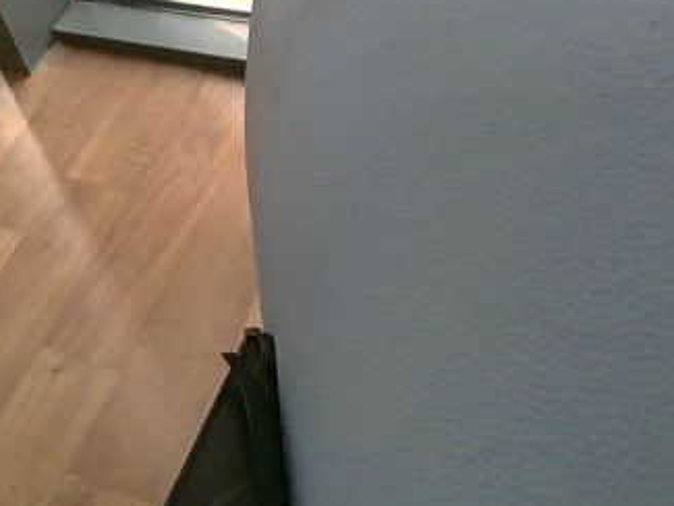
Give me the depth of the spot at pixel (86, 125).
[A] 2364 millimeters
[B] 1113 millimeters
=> B
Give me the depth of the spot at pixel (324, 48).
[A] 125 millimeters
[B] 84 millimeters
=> B
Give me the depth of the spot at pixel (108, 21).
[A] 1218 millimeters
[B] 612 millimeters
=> A
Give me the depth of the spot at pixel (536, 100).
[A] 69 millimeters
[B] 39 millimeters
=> A
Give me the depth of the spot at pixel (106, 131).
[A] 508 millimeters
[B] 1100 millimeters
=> B
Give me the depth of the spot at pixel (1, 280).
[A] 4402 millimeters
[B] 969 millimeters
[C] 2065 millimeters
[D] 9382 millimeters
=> B
